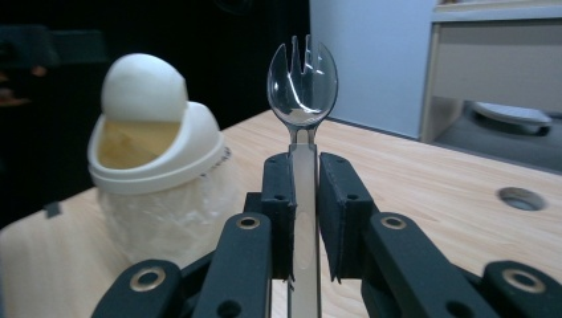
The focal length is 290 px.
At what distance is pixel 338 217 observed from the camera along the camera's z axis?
0.252ft

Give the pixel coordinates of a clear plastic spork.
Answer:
[304,80]

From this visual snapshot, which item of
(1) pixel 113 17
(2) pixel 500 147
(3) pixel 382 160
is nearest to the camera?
(3) pixel 382 160

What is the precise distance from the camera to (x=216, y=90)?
1.248m

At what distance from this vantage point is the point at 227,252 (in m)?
0.059

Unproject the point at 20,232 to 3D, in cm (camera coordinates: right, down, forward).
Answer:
(-40.1, 11.4, 44.1)

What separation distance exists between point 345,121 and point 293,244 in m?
1.917

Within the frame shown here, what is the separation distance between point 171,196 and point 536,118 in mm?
1992

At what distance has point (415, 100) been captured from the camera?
4.965 feet

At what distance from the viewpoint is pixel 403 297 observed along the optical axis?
2.04 inches

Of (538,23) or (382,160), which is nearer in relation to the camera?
(382,160)

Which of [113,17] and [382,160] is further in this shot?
[113,17]

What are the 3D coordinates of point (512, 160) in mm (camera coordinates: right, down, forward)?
(1146, 12, 1413)

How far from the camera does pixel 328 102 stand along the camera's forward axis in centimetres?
11.7

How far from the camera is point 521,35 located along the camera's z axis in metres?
1.127

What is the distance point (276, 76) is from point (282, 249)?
0.240 ft

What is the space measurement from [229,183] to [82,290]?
21.1 cm

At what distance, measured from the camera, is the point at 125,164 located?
330 millimetres
